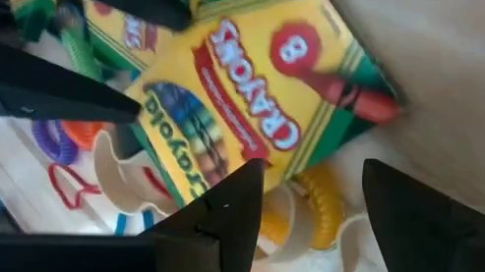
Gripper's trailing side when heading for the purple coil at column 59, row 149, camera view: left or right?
Right.
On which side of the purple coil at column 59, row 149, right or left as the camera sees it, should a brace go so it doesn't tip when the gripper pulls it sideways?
Right.
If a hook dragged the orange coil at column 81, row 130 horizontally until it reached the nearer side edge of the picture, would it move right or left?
Left.
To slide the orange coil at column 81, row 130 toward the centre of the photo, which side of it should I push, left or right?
Left.
